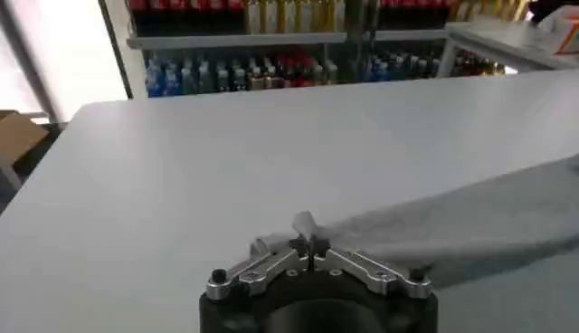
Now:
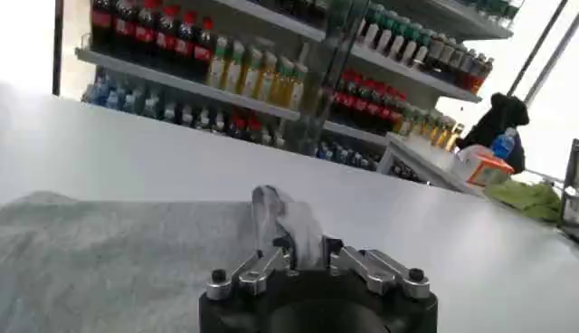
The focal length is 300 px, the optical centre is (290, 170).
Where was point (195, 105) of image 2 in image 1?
[243, 57]
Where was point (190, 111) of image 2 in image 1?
[239, 65]
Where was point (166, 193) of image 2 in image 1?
[306, 156]
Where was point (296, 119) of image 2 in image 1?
[343, 41]
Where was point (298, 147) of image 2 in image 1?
[352, 68]
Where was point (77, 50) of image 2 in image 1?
[127, 40]
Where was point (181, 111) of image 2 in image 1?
[232, 68]
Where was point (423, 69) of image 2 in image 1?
out of view
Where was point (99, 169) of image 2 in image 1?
[249, 151]
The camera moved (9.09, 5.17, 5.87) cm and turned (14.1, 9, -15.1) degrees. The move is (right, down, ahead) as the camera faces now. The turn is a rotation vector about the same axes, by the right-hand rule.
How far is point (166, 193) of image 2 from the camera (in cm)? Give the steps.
Match in image 1: (306, 156)
Lens distortion: small
Without the rotation = (306, 156) rotated by (-14.1, -9, 15.1) degrees = (252, 228)
Parallax in x = 252 - 166 = 86 px
Pixels from centre = 252 - 290 = -38 px
Depth = (focal length * move right - pixels from centre * move ahead) / parallax = (300 * 9.09 - (-38) * 5.87) / 86 = (2727 - (-223.06)) / 86 = 2950.06 / 86 = 34.3 cm
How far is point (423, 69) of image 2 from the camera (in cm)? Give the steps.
Match in image 1: out of view, so can't triangulate
Estimated depth ≈ 154.2 cm
